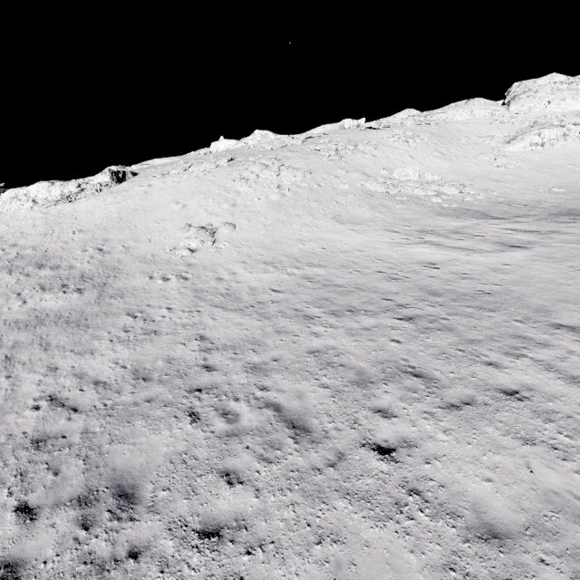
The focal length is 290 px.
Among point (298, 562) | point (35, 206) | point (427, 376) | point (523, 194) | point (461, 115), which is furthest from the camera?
point (461, 115)

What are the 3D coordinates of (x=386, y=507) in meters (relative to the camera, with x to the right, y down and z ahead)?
(1.92, 4.32, 5.77)

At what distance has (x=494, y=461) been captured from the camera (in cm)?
639

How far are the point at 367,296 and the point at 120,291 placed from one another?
13.3m

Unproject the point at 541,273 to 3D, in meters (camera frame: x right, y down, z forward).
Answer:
(12.05, -0.80, 13.89)

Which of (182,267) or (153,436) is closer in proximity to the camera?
(153,436)

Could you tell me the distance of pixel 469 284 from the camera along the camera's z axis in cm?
1359

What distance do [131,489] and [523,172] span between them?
4203 cm

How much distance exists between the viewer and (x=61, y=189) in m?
30.9

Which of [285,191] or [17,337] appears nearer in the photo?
[17,337]

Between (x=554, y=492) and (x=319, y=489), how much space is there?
15.3 feet

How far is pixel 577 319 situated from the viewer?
1058cm

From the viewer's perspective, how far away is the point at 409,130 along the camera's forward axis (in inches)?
1668

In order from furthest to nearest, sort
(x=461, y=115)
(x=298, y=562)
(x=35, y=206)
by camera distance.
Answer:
(x=461, y=115) > (x=35, y=206) > (x=298, y=562)

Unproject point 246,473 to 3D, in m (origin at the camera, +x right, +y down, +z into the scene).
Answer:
(-1.00, 4.18, 6.61)

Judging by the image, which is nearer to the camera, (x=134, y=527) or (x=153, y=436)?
(x=134, y=527)

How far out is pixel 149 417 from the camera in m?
8.36

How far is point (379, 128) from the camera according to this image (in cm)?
4444

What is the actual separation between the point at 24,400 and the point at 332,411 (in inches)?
392

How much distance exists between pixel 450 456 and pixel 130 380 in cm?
976

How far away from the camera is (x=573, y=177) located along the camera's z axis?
99.4ft

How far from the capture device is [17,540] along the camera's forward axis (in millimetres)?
5777

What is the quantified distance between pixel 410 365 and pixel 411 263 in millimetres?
8527
